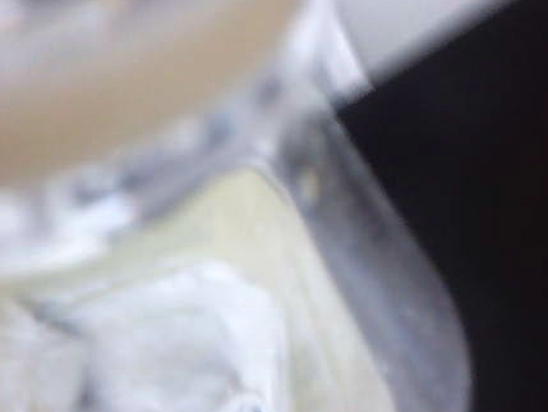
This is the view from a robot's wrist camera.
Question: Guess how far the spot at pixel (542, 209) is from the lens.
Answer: I'd say 24.2 cm.

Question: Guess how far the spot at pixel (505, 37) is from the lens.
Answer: I'd say 24.4 cm.

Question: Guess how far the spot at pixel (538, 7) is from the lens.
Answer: I'd say 23.8 cm.

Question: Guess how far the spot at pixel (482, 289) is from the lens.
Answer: I'd say 25.8 cm.

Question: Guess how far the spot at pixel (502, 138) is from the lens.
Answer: I'd say 24.8 cm.

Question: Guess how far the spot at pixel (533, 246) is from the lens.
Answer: I'd say 24.5 cm.

